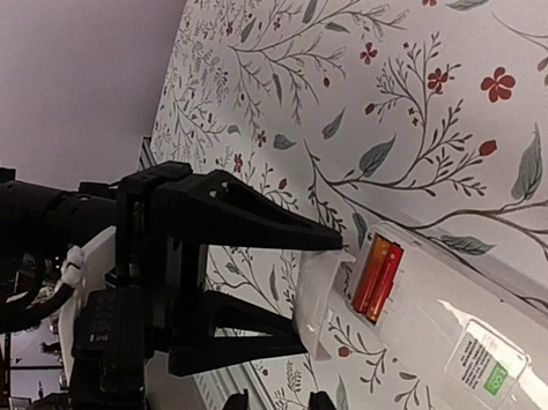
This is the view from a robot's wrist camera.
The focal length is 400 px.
Q1. Say the depth of the spot at (332,150).
A) 38.8 cm B) 25.2 cm
A1. B

Q2. Estimate the camera's range to the spot at (501,370).
A) 6.8 cm B) 12.7 cm
A2. B

Q3. Would the spot at (413,112) be more than 34 cm from the camera in this shot?
A) Yes B) No
A3. B

Q4. how about the spot at (414,50), is it farther than 40 cm from the camera
A) Yes B) No
A4. B

Q5. Need to know the nearer one: the spot at (513,139) or the spot at (282,95).
A) the spot at (282,95) B) the spot at (513,139)
A5. B

Q6. What's the distance to the spot at (149,128) from the camera position?
A) 244.3 cm B) 71.1 cm C) 131.8 cm
A6. B

Q7. Give an estimate of the distance between the spot at (149,128) and the spot at (513,139).
A) 66.7 cm B) 38.8 cm
A7. A

